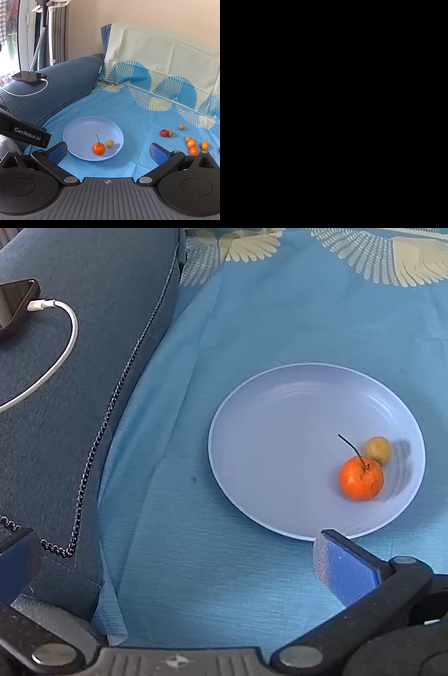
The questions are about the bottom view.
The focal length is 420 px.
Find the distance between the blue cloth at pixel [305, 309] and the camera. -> Approximately 20.0 inches.
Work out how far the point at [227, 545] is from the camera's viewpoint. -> Approximately 13.4 inches.
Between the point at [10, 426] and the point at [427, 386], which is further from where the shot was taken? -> The point at [427, 386].
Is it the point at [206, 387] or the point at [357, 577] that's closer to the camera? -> The point at [357, 577].
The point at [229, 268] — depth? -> Approximately 22.5 inches.
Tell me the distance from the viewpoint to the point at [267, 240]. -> Approximately 23.3 inches.
